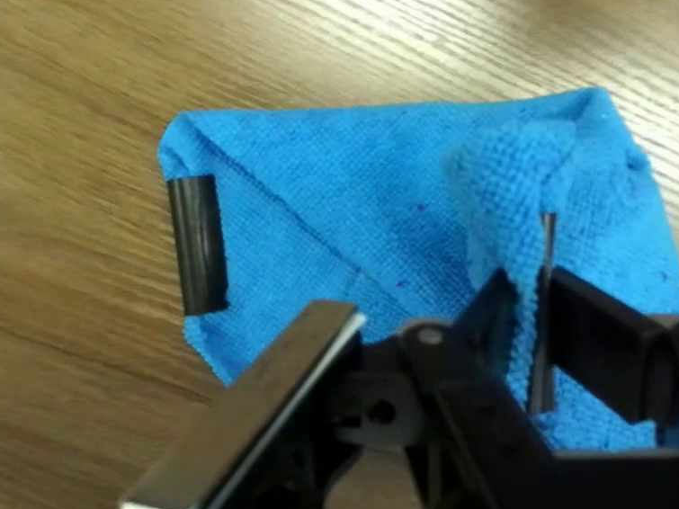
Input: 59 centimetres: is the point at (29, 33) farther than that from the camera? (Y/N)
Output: N.
